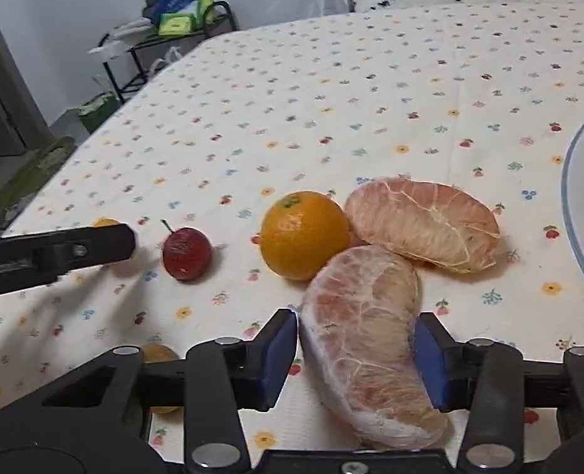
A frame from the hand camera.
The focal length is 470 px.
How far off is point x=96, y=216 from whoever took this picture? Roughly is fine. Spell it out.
Twelve inches
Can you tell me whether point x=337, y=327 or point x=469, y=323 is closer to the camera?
Point x=337, y=327
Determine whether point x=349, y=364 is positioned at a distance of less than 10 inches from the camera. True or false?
True
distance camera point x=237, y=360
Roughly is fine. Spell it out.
Four inches
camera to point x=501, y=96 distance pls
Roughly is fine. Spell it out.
Eleven inches
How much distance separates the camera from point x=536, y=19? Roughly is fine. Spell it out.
Fourteen inches
